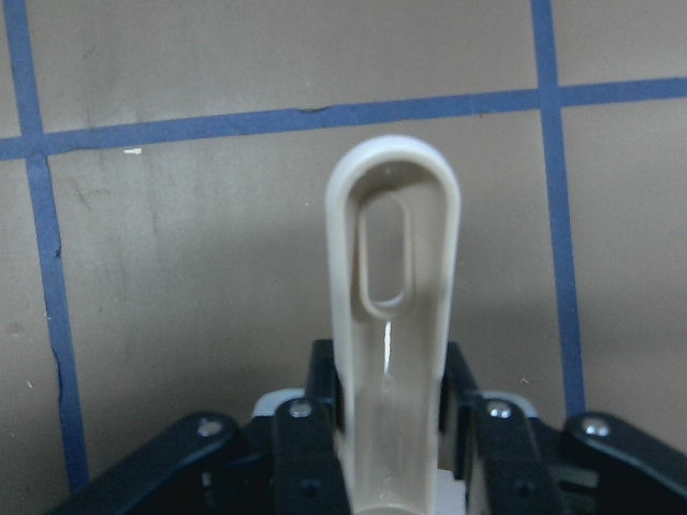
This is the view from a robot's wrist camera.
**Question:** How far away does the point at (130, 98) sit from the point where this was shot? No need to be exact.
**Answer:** 23 centimeters

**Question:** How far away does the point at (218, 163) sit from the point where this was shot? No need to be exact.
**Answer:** 23 centimeters

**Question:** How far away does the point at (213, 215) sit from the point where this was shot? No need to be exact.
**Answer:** 23 centimeters

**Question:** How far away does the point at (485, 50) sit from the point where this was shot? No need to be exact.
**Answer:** 23 centimeters

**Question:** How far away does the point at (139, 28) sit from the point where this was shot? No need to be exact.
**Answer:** 23 centimeters

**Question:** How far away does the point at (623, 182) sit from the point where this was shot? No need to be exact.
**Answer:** 23 centimeters

